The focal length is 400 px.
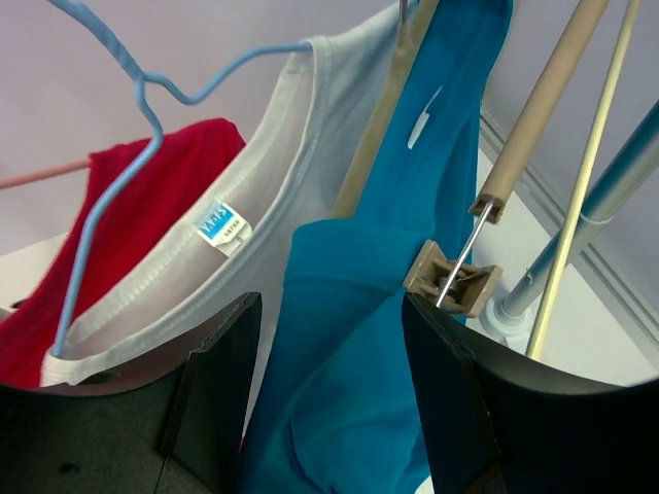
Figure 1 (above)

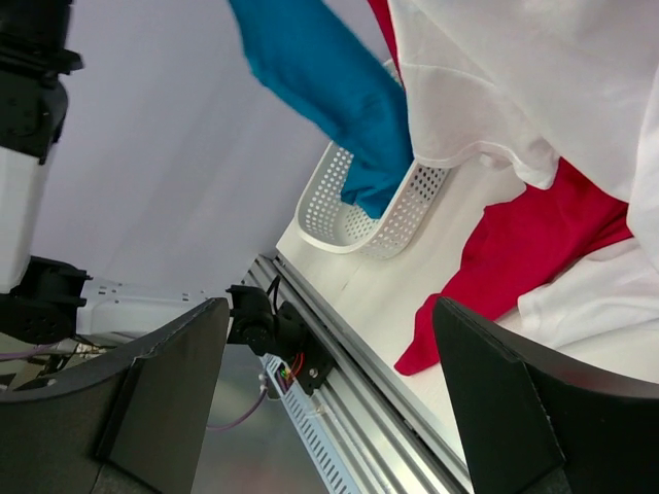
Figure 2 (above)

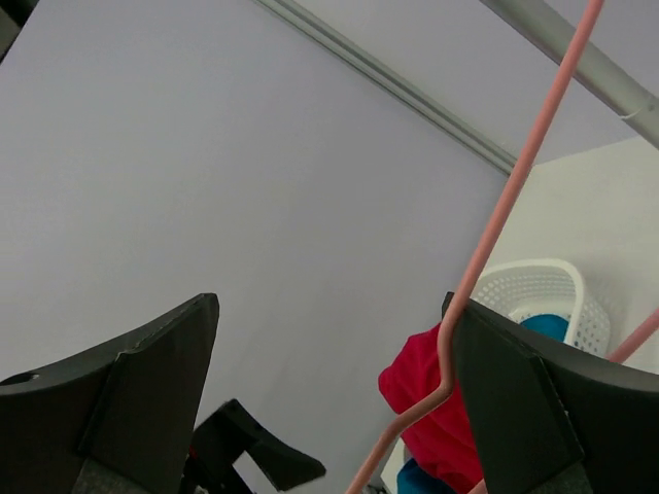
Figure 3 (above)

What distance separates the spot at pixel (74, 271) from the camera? 67.5cm
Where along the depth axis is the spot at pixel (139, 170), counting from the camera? 69.9cm
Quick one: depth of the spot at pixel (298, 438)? 78.1cm
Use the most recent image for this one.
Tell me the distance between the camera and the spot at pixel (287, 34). 76.1cm
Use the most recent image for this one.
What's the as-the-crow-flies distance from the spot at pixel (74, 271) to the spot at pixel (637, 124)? 77.4cm
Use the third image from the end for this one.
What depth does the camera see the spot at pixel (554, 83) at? 17.0cm
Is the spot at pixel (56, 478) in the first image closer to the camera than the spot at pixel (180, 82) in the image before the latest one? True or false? true
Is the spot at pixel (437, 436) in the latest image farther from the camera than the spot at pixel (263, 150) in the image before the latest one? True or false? false
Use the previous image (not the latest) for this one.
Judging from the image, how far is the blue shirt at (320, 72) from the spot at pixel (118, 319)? 40.4cm
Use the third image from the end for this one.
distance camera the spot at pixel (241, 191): 24.7cm
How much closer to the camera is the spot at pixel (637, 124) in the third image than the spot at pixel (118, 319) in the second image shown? 22.4cm
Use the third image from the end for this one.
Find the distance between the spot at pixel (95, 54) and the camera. 43.7cm
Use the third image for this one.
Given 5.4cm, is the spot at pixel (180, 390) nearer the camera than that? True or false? false
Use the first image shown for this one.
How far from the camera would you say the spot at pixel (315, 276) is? 16.9cm
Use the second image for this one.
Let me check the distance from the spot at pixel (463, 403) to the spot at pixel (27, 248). 46.9cm
